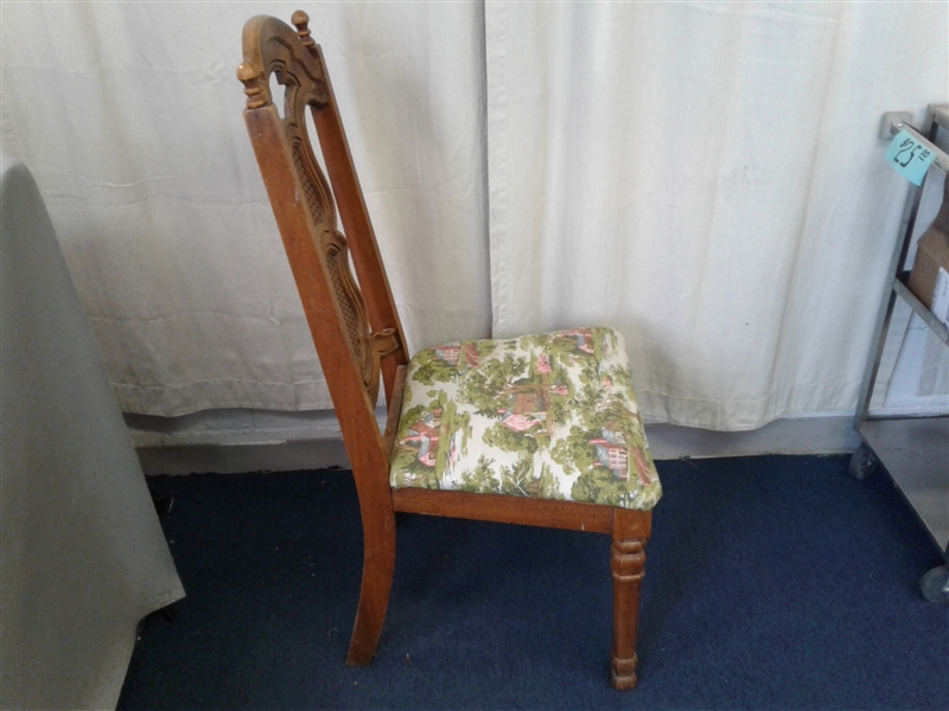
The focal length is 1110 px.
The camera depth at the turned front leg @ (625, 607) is 1.89 meters.
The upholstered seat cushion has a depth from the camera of 1.88 meters.
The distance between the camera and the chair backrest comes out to 1.65 meters.
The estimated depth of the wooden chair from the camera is 1.96 meters.
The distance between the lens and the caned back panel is 1.73 meters.
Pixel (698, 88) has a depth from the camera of 1.92 meters.
